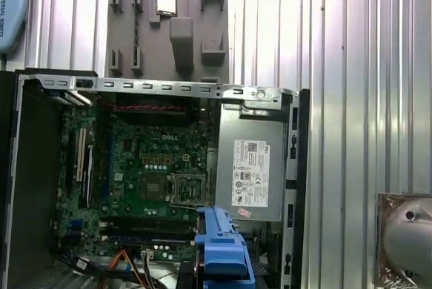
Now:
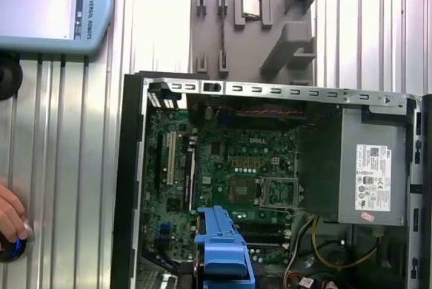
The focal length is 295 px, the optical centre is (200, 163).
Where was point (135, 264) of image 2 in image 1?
[8, 258]
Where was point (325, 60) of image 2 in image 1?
[243, 57]
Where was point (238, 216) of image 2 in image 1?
[148, 213]
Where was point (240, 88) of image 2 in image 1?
[112, 84]
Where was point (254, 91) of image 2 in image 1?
[126, 86]
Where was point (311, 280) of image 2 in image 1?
hidden
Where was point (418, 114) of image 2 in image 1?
[294, 108]
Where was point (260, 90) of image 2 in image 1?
[132, 85]
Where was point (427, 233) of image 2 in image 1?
[301, 229]
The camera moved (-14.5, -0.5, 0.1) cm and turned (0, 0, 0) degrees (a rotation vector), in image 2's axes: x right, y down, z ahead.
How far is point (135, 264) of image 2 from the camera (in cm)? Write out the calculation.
Same point in image 1: (8, 258)
Lens distortion: small
Corrected for the turn = (8, 258) rotated by (0, 0, 0) degrees = (8, 258)
Shift in x = 8 - 135 = -127 px
Pixels from centre = 8 - 200 = -192 px
Depth = (focal length * move right - pixels from centre * move ahead) / shift = (295 * (-14.5) - (-192) * 0.1) / (-127) = (-4277.5 - (-19.2)) / (-127) = -4258.3 / (-127) = 33.5 cm
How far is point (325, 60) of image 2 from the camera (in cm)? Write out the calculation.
Same point in image 1: (243, 57)
Lens distortion: small
Corrected for the turn = (243, 57) rotated by (0, 0, 0) degrees = (243, 57)
Shift in x = 243 - 325 = -82 px
Pixels from centre = 243 - 200 = 43 px
Depth = (focal length * move right - pixels from centre * move ahead) / shift = (295 * (-14.5) - 43 * 0.1) / (-82) = (-4277.5 - 4.3) / (-82) = -4281.8 / (-82) = 52.2 cm
